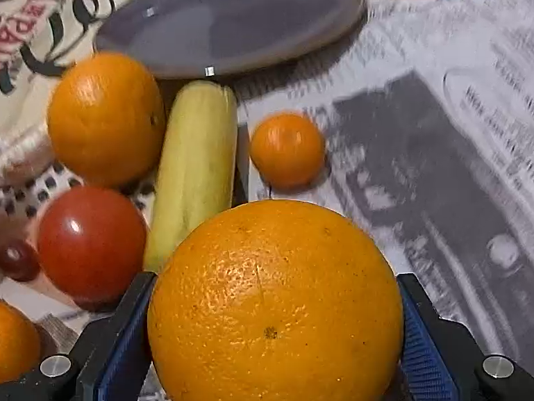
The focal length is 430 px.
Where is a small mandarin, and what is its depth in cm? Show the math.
Position in the image: (285, 148)
Edges: (267, 116), (310, 186)
Size in pixels = √((310 - 267)² + (186 - 116)²) = 82 px
True size ≈ 3.7 cm
Distance = focal length × true size / size in pixels = 430 × 3.7 / 82 = 19.4 cm
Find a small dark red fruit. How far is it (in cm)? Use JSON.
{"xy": [18, 259], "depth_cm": 18.0}
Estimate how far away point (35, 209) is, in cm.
21.5
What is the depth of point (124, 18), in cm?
30.6
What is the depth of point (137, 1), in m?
0.325
